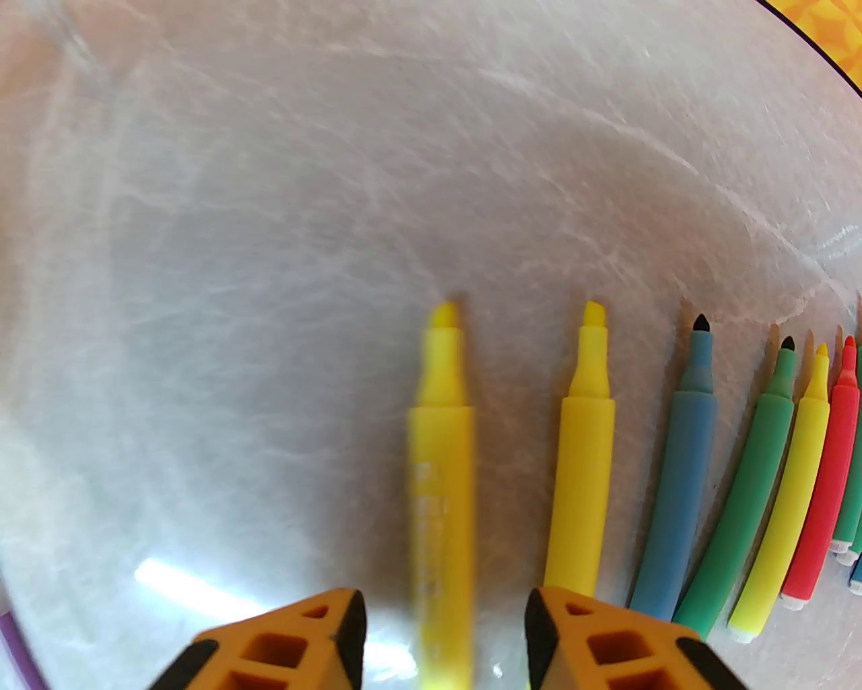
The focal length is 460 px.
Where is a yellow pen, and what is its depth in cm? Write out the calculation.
Location: (441, 427)
Edge pixels: (410, 496), (474, 496)
Apparent size = 474 - 410 = 64 px
Actual size ≈ 1.6 cm
Depth = focal length × actual size / apparent size = 460 × 1.6 / 64 = 11.5 cm
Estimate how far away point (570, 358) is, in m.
0.126
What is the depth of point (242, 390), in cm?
11.6
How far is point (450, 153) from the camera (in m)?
0.126
